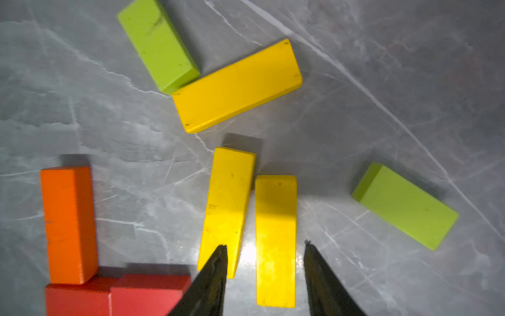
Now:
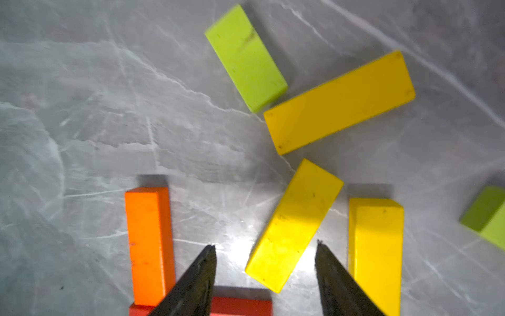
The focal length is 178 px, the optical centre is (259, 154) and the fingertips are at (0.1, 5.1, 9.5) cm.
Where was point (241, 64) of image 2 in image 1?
[150, 47]
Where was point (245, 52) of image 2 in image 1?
[153, 35]
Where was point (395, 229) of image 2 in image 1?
[289, 200]
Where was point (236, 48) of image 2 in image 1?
[145, 31]
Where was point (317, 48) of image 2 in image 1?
[227, 36]
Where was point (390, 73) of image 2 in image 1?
[281, 58]
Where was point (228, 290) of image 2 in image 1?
[149, 267]
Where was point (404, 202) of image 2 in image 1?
[304, 179]
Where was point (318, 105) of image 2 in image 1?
[220, 86]
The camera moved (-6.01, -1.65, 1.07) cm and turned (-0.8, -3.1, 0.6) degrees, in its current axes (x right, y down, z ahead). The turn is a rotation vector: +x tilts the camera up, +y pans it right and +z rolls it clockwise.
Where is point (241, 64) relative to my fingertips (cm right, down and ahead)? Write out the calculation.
Same point in image 1: (150, 47)
Lens distortion: small
Without the rotation = (150, 47) rotated by (0.8, 3.1, -0.6) degrees = (161, 48)
Parallax in x = 161 - 241 = -80 px
Pixels from centre = 161 - 259 = -98 px
Depth = (focal length * move right - pixels from centre * move ahead) / parallax = (178 * (-6.01) - (-98) * 1.07) / (-80) = (-1069.78 - (-104.86)) / (-80) = -964.92 / (-80) = 12.1 cm
Right of the camera: about -1.3 cm
Down from the camera: about -5.7 cm
Offset = (right, down, depth) - fingertips = (-1.3, -5.7, 12.1) - (0.1, 5.1, 9.5) = (-1.4, -10.8, 2.6) cm
Between the fingers? no
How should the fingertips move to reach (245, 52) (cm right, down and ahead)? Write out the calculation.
Same point in image 1: (153, 35)
Lens distortion: small
Without the rotation = (153, 35) rotated by (0.8, 3.1, -0.6) degrees = (164, 36)
Parallax in x = 164 - 245 = -81 px
Pixels from centre = 164 - 259 = -95 px
Depth = (focal length * move right - pixels from centre * move ahead) / parallax = (178 * (-6.01) - (-95) * 1.07) / (-81) = (-1069.78 - (-101.65)) / (-81) = -968.13 / (-81) = 12.0 cm
Right of the camera: about -1.0 cm
Down from the camera: about -6.4 cm
Offset = (right, down, depth) - fingertips = (-1.0, -6.4, 12.0) - (0.1, 5.1, 9.5) = (-1.1, -11.5, 2.5) cm
Between the fingers? no
